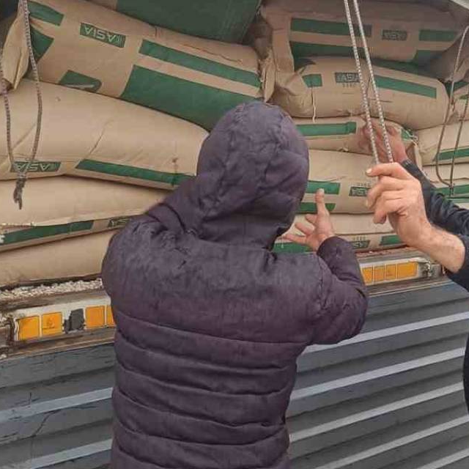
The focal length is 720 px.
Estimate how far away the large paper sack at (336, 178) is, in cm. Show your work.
Opposite edges: (308, 181), (372, 181)
Physical size ≈ 22.2 cm
Size in the image = 372 - 308 = 64 px
Distance = focal length × physical size / size in the image = 720 × 22.2 / 64 = 249.8 cm
